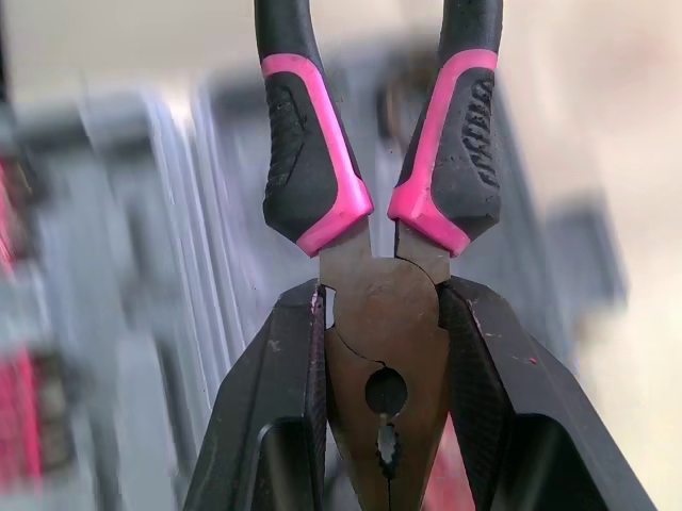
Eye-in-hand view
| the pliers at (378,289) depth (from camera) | 3.3 inches |
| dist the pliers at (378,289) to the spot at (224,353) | 3.5 inches |
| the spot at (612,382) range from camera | 6.6 inches |
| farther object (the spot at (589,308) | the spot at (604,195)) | the spot at (604,195) |
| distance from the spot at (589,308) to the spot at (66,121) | 8.2 inches |
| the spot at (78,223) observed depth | 6.7 inches |
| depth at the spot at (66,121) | 6.3 inches |
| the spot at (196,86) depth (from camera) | 7.1 inches |
